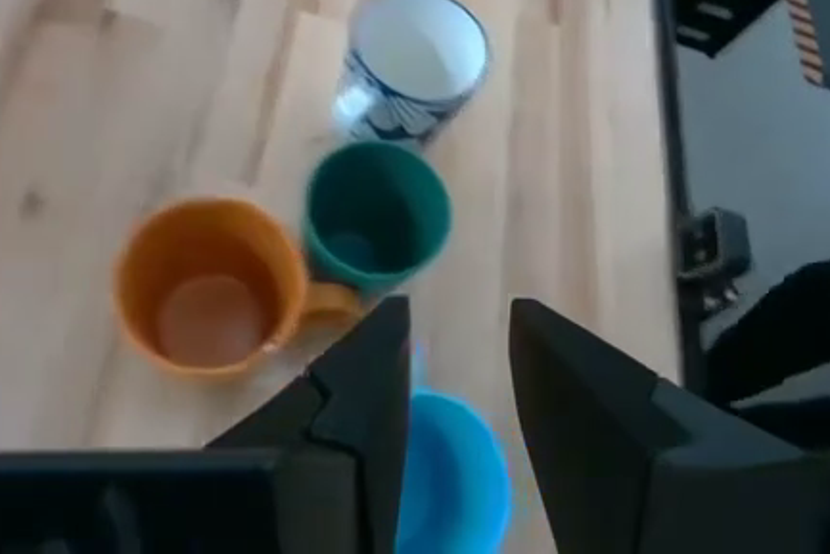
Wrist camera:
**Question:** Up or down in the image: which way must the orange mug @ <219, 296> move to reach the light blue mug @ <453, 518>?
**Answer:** down

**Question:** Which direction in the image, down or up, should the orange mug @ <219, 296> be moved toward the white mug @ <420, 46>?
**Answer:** up

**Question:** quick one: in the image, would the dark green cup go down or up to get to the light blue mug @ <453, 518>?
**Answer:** down

